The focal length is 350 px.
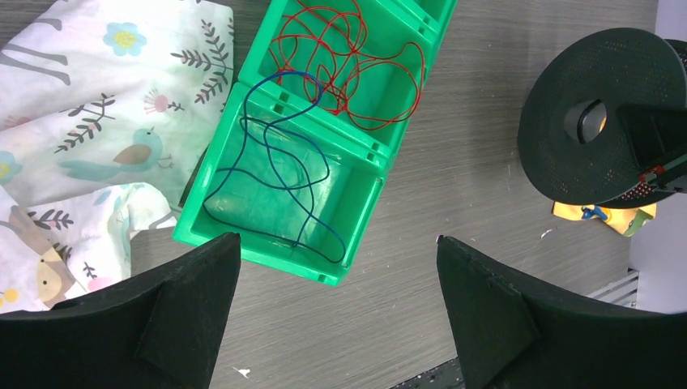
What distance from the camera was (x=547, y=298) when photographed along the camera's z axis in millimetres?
77

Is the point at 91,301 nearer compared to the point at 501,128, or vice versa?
the point at 91,301

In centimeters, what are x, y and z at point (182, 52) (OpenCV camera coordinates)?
(-13.0, -11.7, 28.1)

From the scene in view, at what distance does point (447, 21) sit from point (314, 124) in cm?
20.1

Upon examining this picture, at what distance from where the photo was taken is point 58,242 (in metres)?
0.247

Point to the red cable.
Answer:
[324,44]

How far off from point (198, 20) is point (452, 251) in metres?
0.284

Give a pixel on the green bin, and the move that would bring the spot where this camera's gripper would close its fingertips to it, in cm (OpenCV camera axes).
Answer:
(268, 250), offset (-6.0, 2.7, 14.5)

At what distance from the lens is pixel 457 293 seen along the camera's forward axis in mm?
121

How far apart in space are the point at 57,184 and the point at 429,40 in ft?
1.055

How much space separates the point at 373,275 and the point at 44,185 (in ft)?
1.062

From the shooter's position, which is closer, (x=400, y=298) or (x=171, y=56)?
(x=171, y=56)

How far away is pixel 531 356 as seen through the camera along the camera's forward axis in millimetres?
74

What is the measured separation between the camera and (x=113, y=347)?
0.067 meters

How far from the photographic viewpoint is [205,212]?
12.51 inches

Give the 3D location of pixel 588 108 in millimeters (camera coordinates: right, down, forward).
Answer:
(291, -105, 410)

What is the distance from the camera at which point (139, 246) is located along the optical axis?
0.302 metres

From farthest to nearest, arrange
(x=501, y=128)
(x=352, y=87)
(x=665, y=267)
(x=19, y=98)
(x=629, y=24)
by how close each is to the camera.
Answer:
(x=665, y=267)
(x=629, y=24)
(x=501, y=128)
(x=352, y=87)
(x=19, y=98)

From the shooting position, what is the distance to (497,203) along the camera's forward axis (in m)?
0.506

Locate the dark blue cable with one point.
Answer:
[327, 172]
